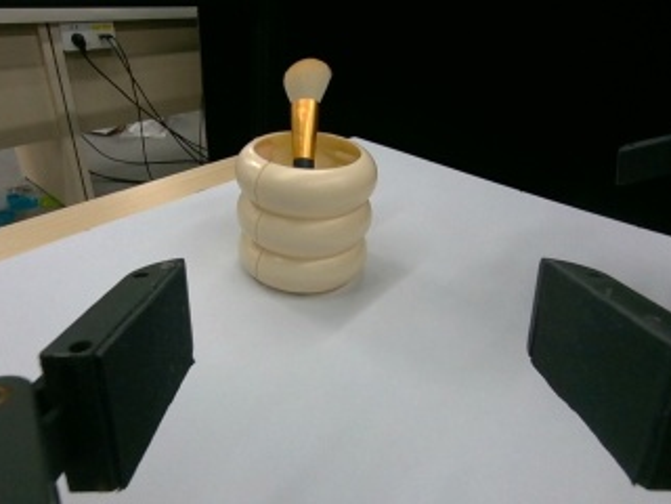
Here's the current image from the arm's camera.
The distance between the lens and the spot at [93, 439] is 6.7 centimetres.
Looking through the camera, the spot at [237, 271] is about 36.6 centimetres away.
Seen from the camera, of the spot at [546, 244] and the spot at [286, 343] the further one is the spot at [546, 244].
In this image, the depth of the spot at [162, 162] is roughly 227.2 centimetres.
The image puts the spot at [464, 238] at a depth of 44.5 centimetres.
The camera sees the spot at [250, 227] at a depth of 32.7 centimetres.
A string stretched from the spot at [250, 227] to the spot at [546, 244] would measure 29.6 centimetres.
The estimated distance from the spot at [93, 439] to the spot at [464, 238] is 41.4 centimetres.
